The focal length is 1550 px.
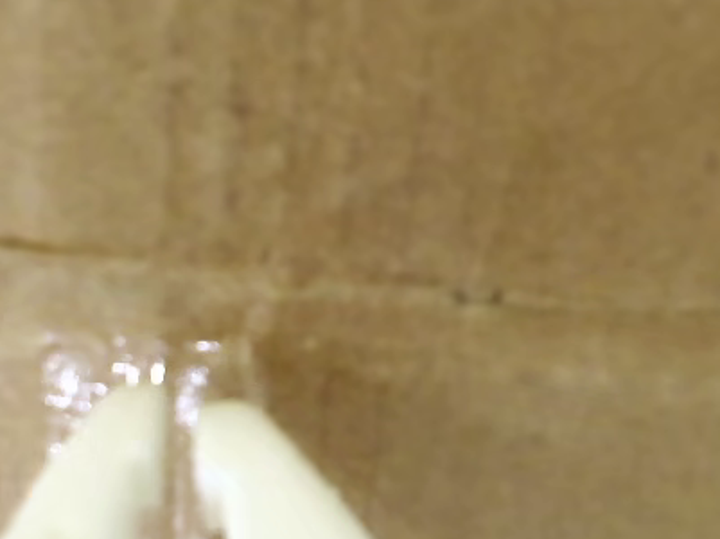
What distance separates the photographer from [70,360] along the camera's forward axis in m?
0.11

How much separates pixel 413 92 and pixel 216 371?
0.02m

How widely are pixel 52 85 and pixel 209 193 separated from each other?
0.042ft

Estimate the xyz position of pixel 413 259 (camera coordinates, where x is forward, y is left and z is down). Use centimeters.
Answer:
(11.1, -0.4, -0.1)

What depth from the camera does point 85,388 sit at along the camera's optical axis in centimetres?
11.1

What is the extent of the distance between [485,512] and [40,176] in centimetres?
4.2

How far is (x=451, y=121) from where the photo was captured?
0.351 ft

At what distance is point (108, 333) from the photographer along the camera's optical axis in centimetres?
11.0

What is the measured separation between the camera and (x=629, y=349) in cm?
11.5

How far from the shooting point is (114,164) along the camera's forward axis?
106 millimetres

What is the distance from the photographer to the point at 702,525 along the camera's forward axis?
122mm

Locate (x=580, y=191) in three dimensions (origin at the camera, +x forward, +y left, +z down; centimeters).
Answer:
(11.0, -1.6, -0.6)

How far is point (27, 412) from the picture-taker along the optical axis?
112mm

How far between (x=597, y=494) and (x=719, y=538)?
0.01 m

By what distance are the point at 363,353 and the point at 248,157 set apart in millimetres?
17

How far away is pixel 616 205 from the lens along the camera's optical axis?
11.1 centimetres

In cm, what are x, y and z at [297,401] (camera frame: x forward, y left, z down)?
(11.4, 0.5, 1.0)
